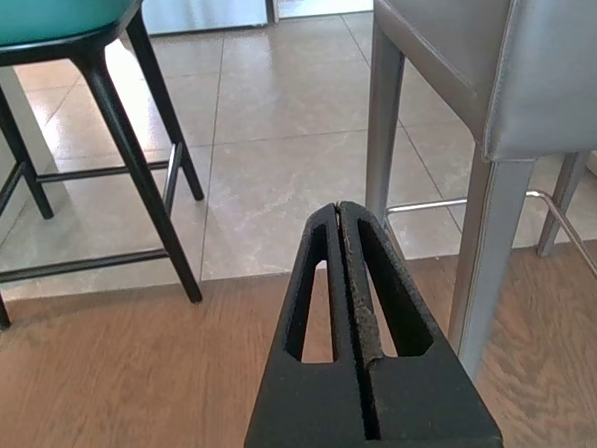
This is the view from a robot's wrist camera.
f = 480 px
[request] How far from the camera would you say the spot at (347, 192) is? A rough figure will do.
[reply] The depth is 129 cm.
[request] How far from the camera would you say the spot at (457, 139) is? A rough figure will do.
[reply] The depth is 146 cm.
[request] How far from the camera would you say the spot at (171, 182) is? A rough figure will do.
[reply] The depth is 102 cm.
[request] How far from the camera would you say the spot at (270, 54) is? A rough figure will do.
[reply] The depth is 211 cm.
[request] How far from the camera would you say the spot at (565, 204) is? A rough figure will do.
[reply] The depth is 95 cm.
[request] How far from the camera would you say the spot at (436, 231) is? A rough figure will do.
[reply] The depth is 114 cm.
